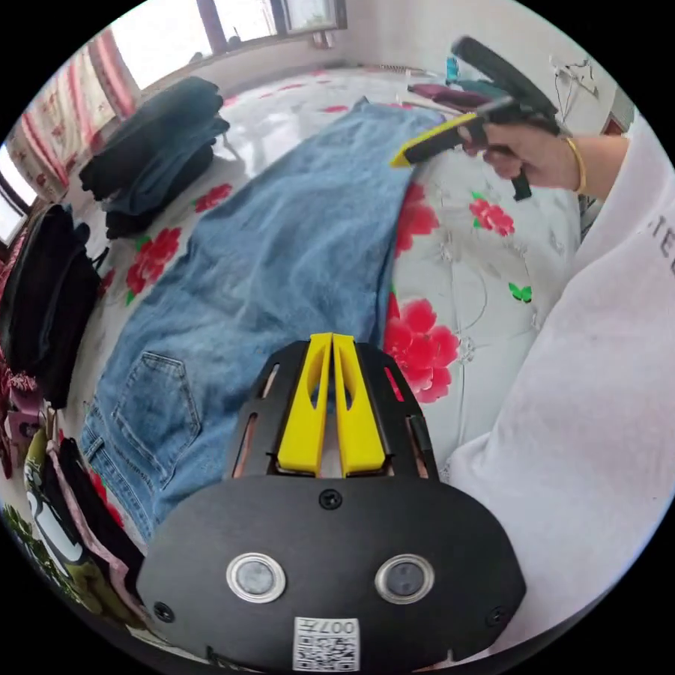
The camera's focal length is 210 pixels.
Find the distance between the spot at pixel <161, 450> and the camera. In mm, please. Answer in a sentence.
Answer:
Along the camera's viewing axis, the spot at pixel <161, 450> is 179 millimetres out.
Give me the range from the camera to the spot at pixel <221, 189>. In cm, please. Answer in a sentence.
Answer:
From the lens, the spot at pixel <221, 189> is about 32.4 centimetres away.
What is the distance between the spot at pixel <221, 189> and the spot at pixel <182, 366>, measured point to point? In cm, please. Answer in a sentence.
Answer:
The spot at pixel <182, 366> lies at a distance from the spot at pixel <221, 189> of about 36.2 centimetres.
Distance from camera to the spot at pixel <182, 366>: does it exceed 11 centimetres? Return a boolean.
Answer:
true
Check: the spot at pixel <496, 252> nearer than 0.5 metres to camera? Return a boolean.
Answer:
true
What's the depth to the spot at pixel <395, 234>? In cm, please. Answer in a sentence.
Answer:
Measured from the camera, the spot at pixel <395, 234> is 25.0 centimetres away.
